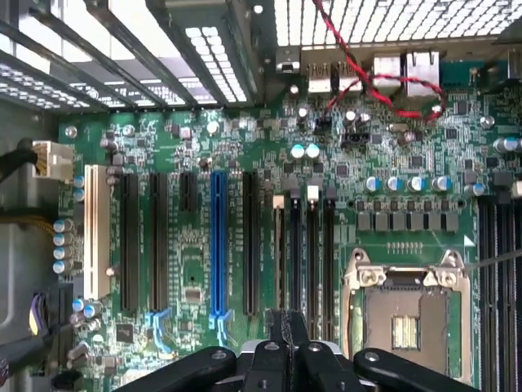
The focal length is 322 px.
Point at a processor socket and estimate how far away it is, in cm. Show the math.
Position in the image: (406, 322)
Endpoints: (343, 314), (471, 316)
Size in pixels = √((471 − 343)² + (316 − 314)²) = 128 px
Actual size ≈ 7.7 cm
Distance from the camera = focal length × actual size / size in pixels = 322 × 7.7 / 128 = 19.4 cm
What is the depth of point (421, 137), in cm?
19.8
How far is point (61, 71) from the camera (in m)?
0.155
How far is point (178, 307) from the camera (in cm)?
21.3
